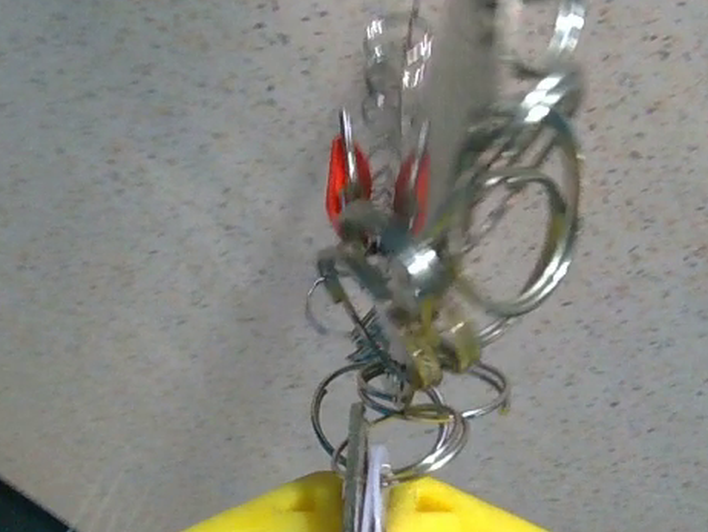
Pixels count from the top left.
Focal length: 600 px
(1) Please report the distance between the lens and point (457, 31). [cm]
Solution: 21.1
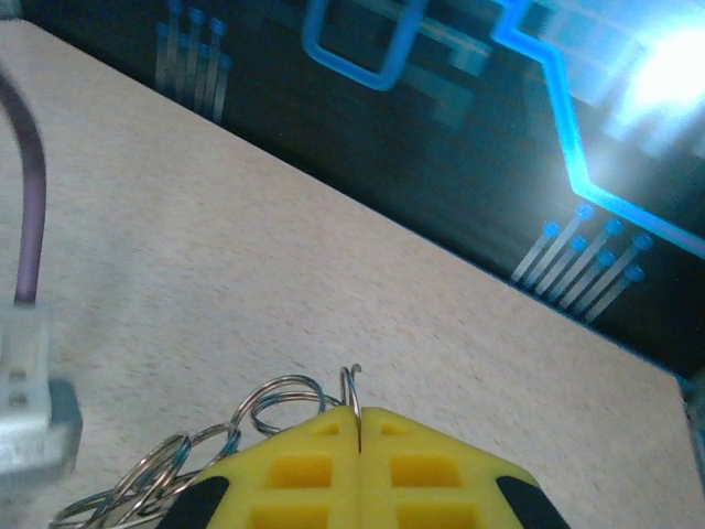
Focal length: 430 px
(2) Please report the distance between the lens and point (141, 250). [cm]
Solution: 41.9
